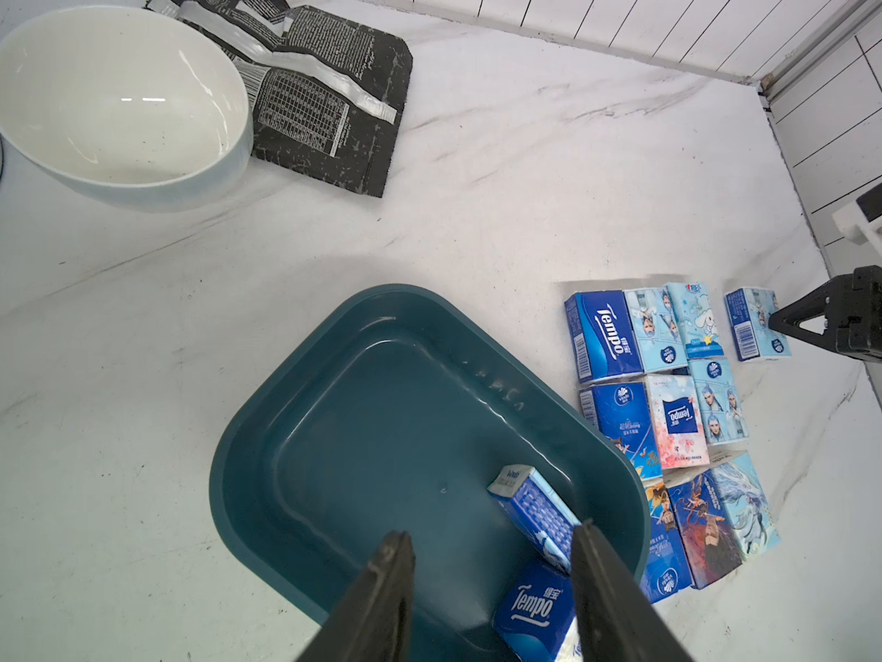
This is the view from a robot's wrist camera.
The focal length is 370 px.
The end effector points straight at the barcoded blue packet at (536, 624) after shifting 31 mm right and 151 mm down.
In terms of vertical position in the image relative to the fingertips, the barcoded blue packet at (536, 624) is further down.
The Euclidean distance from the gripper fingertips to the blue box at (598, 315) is 254 mm.
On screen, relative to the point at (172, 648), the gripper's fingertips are higher.
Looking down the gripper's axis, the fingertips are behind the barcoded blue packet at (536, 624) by 58 mm.
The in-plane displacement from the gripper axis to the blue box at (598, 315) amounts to 100 mm right and 45 mm down.
